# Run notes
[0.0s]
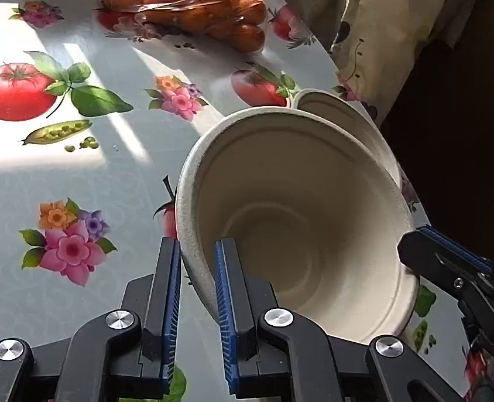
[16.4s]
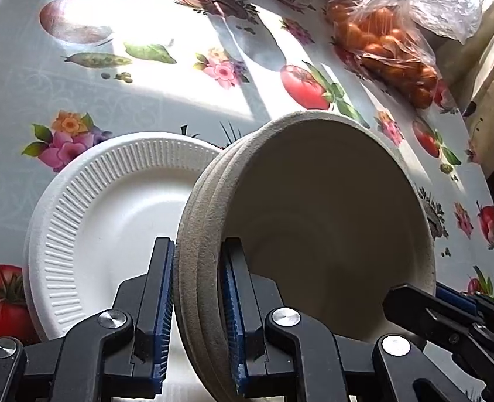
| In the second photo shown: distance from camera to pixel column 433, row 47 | 793 millimetres |
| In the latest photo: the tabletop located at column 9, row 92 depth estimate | 200 millimetres |
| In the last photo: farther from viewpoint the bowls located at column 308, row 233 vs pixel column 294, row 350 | the bowls located at column 308, row 233 |
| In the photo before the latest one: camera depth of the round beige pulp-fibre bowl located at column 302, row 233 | 204 millimetres |
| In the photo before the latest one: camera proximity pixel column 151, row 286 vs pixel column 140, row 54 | pixel column 151, row 286 |
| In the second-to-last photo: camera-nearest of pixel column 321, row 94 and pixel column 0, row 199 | pixel column 0, row 199 |
